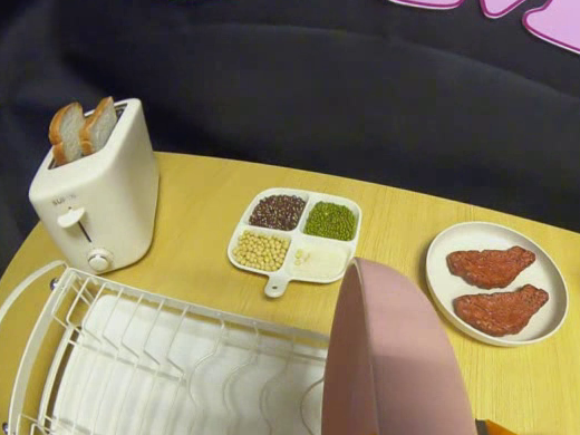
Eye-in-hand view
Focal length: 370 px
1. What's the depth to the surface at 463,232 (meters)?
0.458 meters
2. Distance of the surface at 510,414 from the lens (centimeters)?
27.3 centimeters
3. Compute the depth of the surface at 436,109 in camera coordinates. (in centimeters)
52.2 centimeters
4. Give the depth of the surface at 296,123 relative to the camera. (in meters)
0.604 meters
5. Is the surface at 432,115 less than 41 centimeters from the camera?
nope
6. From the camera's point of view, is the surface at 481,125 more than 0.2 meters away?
yep
